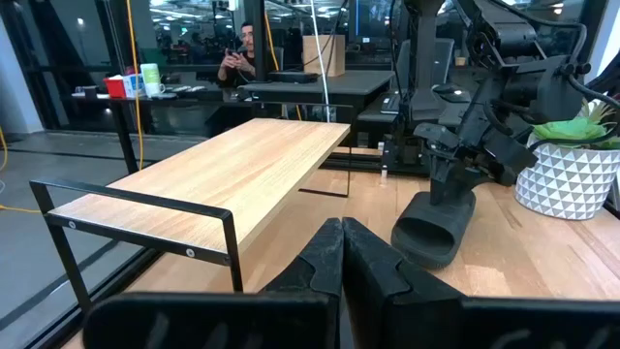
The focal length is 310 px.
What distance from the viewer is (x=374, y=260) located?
0.072 m

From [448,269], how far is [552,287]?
0.406 ft

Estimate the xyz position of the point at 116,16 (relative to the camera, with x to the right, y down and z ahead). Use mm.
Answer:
(-2161, -1774, 3416)

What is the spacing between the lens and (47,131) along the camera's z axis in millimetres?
4380

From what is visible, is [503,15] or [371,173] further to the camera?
[371,173]

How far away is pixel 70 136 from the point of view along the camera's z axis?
4.162m

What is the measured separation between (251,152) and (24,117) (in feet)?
17.437

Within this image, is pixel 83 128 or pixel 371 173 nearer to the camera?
pixel 371 173

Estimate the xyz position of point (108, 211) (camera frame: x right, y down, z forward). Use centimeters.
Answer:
(-19.2, 3.2, 29.2)

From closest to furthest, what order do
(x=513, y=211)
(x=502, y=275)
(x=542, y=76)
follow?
(x=542, y=76)
(x=502, y=275)
(x=513, y=211)

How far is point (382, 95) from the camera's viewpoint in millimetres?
1203

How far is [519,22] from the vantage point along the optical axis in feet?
1.417

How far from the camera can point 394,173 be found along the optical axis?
720mm

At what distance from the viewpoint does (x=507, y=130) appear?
0.409 m

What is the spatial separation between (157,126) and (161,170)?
3981mm

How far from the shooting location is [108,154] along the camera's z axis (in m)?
3.467

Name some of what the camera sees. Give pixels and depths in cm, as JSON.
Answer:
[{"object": "shelf", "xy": [223, 174], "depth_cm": 37.8}]

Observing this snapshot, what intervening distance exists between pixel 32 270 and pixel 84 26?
3.348 metres
